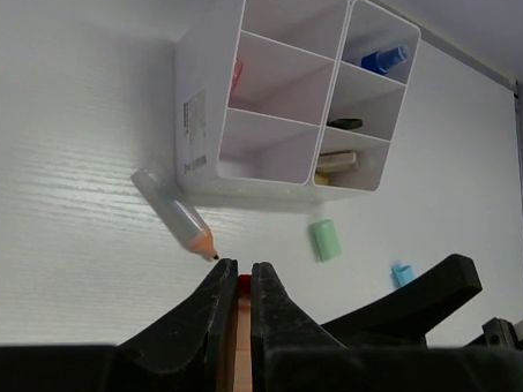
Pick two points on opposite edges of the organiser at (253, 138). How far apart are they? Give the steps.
Physical span ≈ 21.5 cm
Edges: (175, 60), (397, 117)
Span in the image = sqrt((397 - 175)^2 + (117 - 60)^2) = 229 px
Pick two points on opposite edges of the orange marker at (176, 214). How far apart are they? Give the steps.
Physical span ≈ 2.5 cm
Edges: (165, 224), (188, 205)
Span in the image = sqrt((188 - 165)^2 + (224 - 205)^2) = 30 px
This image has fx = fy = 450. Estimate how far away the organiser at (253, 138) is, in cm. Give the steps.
Depth = focal length * physical span / span in the image = 450 * 21.5 / 229 = 42.2 cm
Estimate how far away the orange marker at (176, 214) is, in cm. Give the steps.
Depth = focal length * physical span / span in the image = 450 * 2.5 / 30 = 37.5 cm
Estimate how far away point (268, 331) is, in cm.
8.6
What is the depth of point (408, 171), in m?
0.597
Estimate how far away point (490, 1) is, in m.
0.632
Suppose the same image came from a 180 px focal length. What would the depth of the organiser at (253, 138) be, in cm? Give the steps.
Depth = focal length * physical span / span in the image = 180 * 21.5 / 229 = 16.9 cm
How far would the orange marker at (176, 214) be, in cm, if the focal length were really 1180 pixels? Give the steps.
Depth = focal length * physical span / span in the image = 1180 * 2.5 / 30 = 98.3 cm
